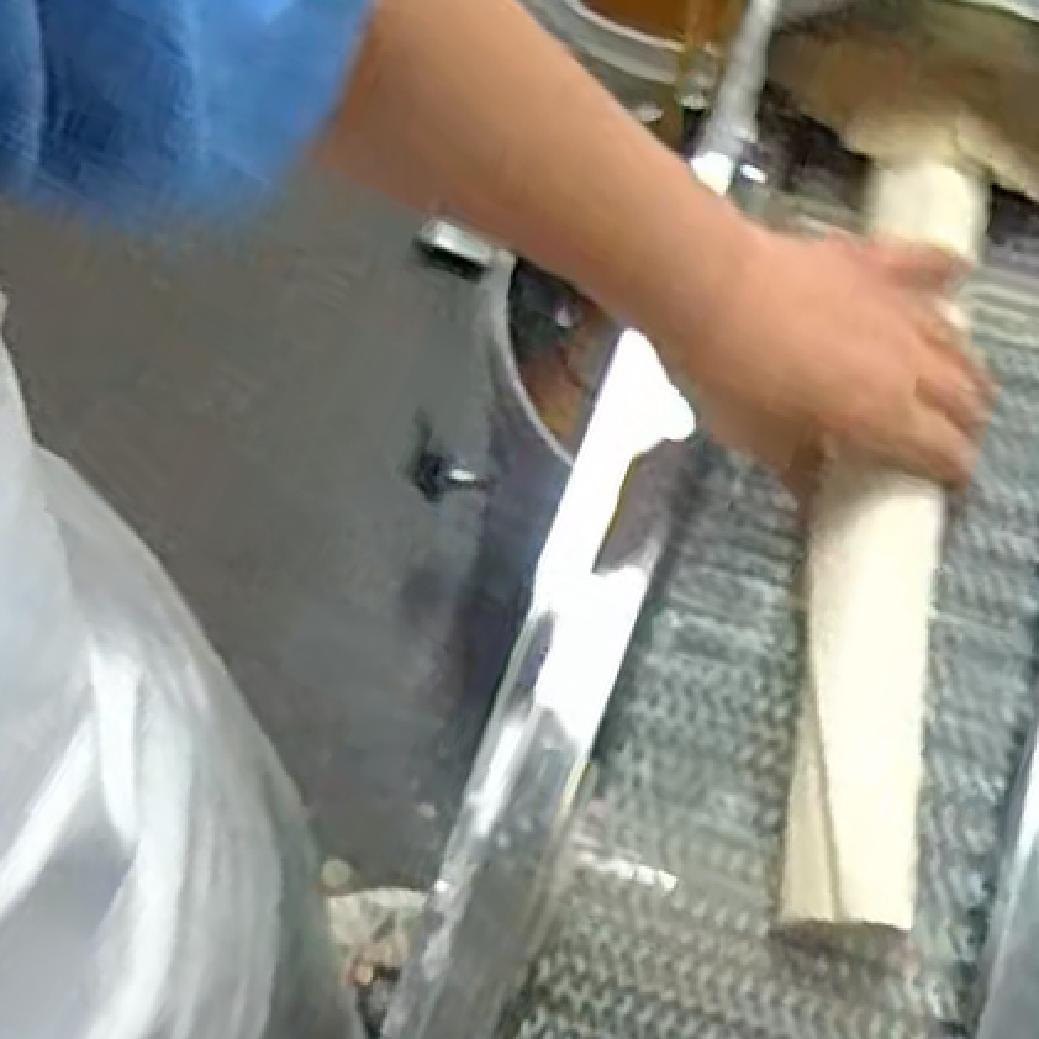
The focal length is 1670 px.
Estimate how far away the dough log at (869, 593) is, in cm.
65.4
